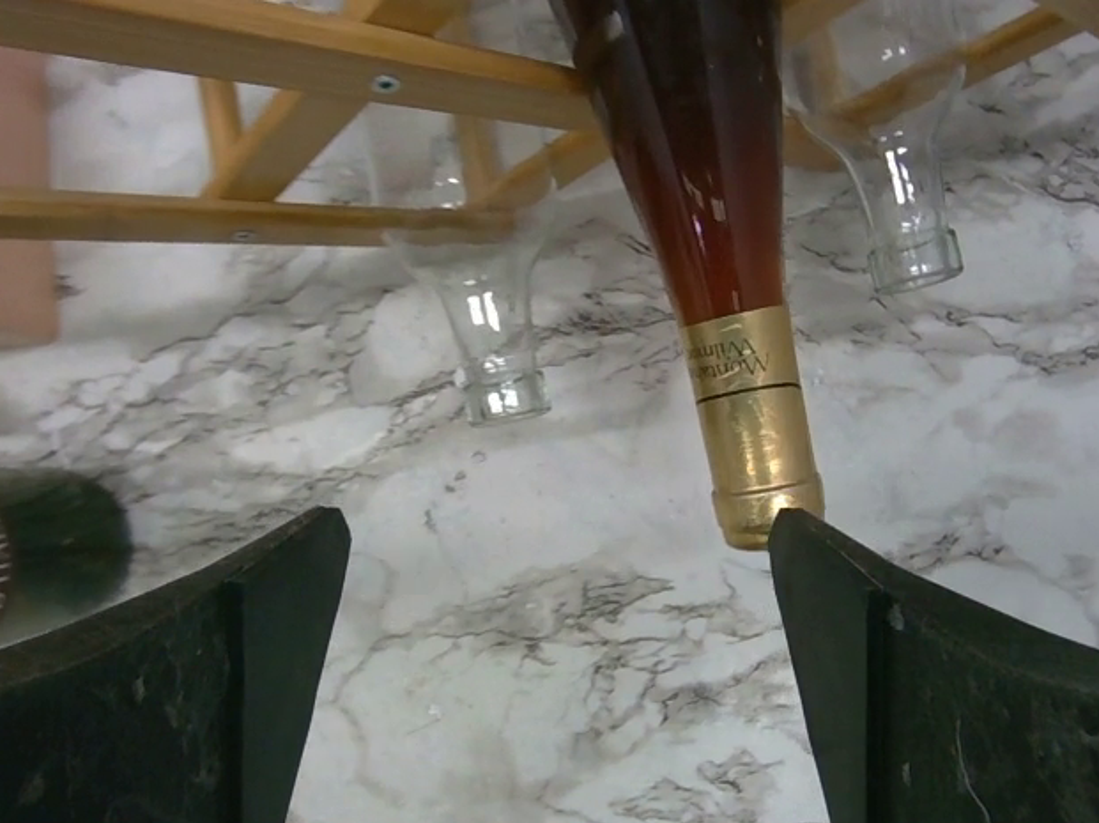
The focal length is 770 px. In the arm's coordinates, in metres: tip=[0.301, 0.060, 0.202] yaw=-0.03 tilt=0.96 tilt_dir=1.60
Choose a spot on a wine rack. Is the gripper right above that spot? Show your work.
Wine rack: pixel (356, 57)
Spot straight below the gripper: (614, 509)
Gap right in the picture ≈ -0.049 m
Gap up in the picture ≈ 0.109 m
Picture right, in the arm's axes = (cos(yaw), sin(yaw)) = (cos(-0.03), sin(-0.03)) = (1.000, -0.030)
Picture up, in the arm's axes = (-sin(yaw), cos(yaw)) = (0.030, 1.000)
Move = gap right · picture right + gap up · picture up = -0.049 · (1.000, -0.030) + 0.109 · (0.030, 1.000) = (-0.046, 0.110) m
Target = tip + move = (0.301, 0.060) + (-0.046, 0.110) = (0.255, 0.170) m
Length of the move = √((-0.046)² + 0.110²) = 0.119 m
Lined up (within 0.02 m)? 0.119 ≥ 0.02, so no
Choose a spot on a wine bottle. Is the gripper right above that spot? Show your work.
Wine bottle: pixel (675, 57)
Spot straight below the gripper: (614, 509)
Gap right in the picture ≈ 0.026 m
Gap up in the picture ≈ 0.114 m
Picture right, in the arm's axes = (cos(yaw), sin(yaw)) = (cos(-0.03), sin(-0.03)) = (1.000, -0.030)
Picture up, in the arm's axes = (-sin(yaw), cos(yaw)) = (0.030, 1.000)
Move = gap right · picture right + gap up · picture up = 0.026 · (1.000, -0.030) + 0.114 · (0.030, 1.000) = (0.029, 0.113) m
Target = tip + move = (0.301, 0.060) + (0.029, 0.113) = (0.330, 0.173) m
Length of the move = √(0.029² + 0.113²) = 0.117 m
Lined up (within 0.02 m)? 0.117 ≥ 0.02, so no
